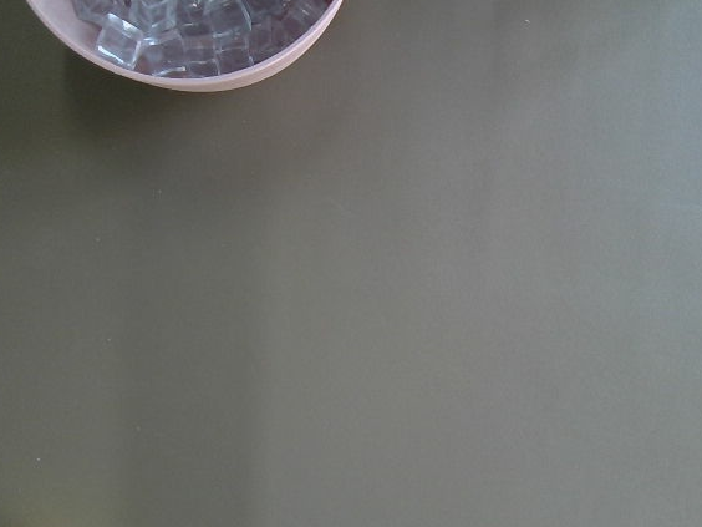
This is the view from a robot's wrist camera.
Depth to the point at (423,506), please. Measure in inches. Approx. 16.0 in
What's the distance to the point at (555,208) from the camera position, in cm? Approx. 41.0 cm
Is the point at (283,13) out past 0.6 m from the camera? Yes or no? No
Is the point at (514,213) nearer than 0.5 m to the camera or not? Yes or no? Yes
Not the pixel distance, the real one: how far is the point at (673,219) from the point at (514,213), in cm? Approx. 11.7 cm
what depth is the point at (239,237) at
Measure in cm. Approx. 40.7 cm
